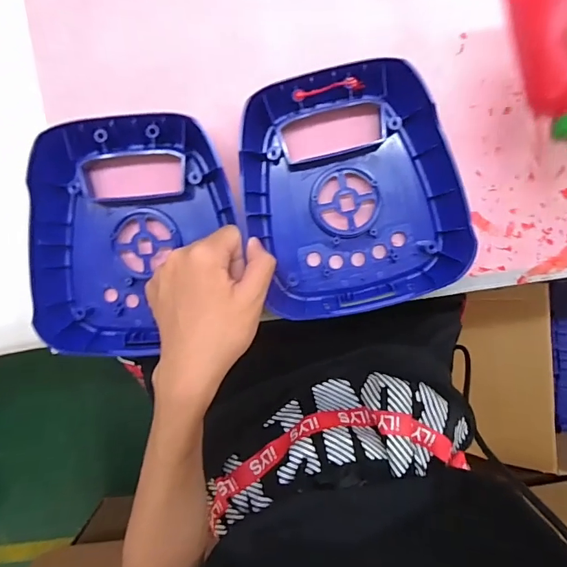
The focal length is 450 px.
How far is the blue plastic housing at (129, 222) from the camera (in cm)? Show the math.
Edge pixels: (135, 114), (135, 357)
Actual size ≈ 19.1 cm
Size in pixels = 357 - 114 = 243 px
Distance from the camera = focal length × actual size / size in pixels = 450 × 19.1 / 243 = 35.4 cm
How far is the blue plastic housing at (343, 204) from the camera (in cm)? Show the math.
Edge pixels: (316, 71), (374, 310)
Actual size ≈ 19.2 cm
Size in pixels = √((374 - 316)² + (310 - 71)²) = 246 px
Distance from the camera = focal length × actual size / size in pixels = 450 × 19.2 / 246 = 35.1 cm
